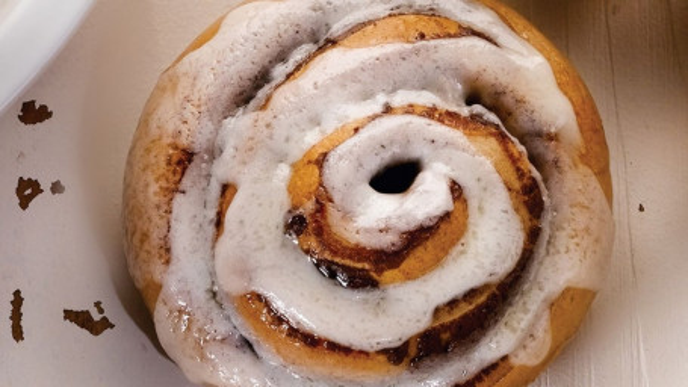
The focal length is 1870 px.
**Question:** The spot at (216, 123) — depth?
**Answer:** 37.5 cm

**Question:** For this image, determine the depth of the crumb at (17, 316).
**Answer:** 38.9 cm

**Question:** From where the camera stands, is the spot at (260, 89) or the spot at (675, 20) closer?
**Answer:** the spot at (260, 89)

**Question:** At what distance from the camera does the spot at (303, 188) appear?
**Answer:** 36.1 cm

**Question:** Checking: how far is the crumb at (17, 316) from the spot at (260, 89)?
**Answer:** 7.1 cm

